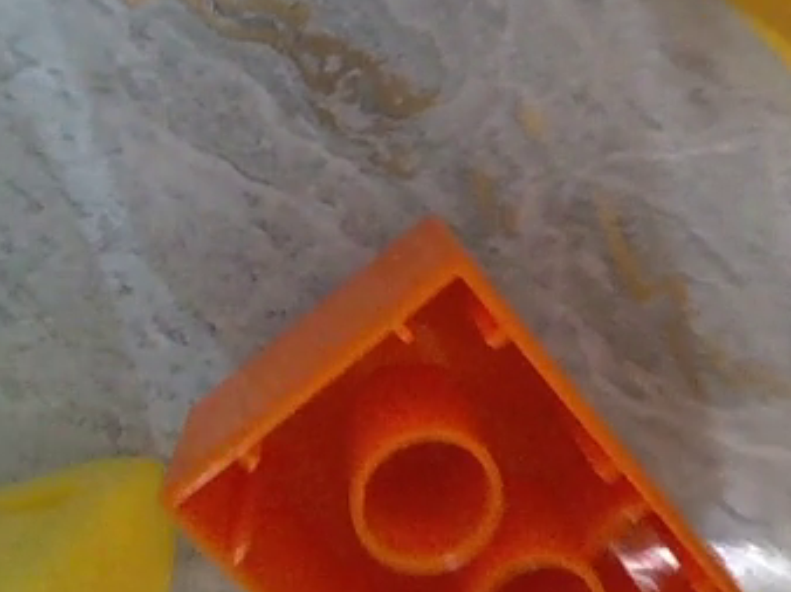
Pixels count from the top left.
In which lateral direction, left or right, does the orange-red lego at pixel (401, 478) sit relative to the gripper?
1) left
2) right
1)
